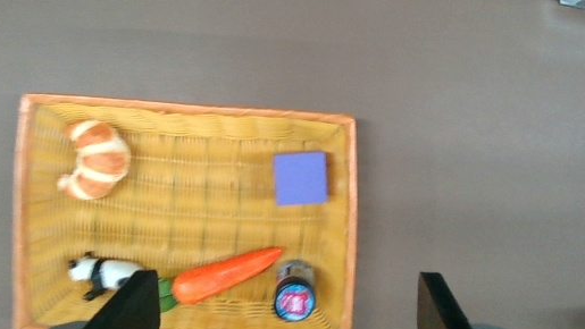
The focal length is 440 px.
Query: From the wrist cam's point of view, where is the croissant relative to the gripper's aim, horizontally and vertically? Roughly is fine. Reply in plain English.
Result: Correction is 0.25 meters left and 0.00 meters up.
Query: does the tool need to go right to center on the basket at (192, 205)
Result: No
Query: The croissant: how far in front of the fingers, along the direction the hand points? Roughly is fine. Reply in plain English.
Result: Approx. 0.36 meters.
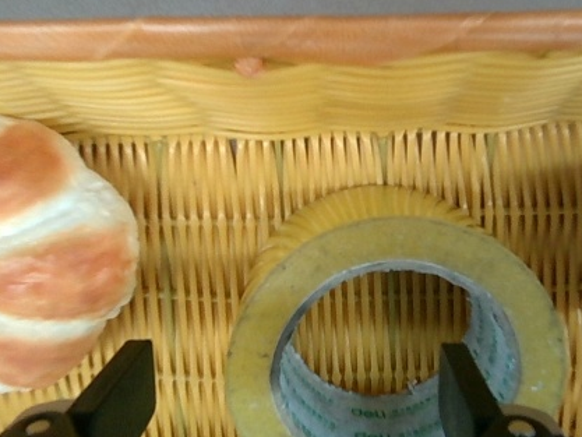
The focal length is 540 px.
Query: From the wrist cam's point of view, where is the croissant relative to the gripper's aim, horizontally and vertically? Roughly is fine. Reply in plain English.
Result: Correction is 0.08 meters left and 0.04 meters up.
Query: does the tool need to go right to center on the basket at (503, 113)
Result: Yes
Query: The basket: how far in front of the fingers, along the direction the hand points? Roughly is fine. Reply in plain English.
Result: Approx. 0.04 meters.
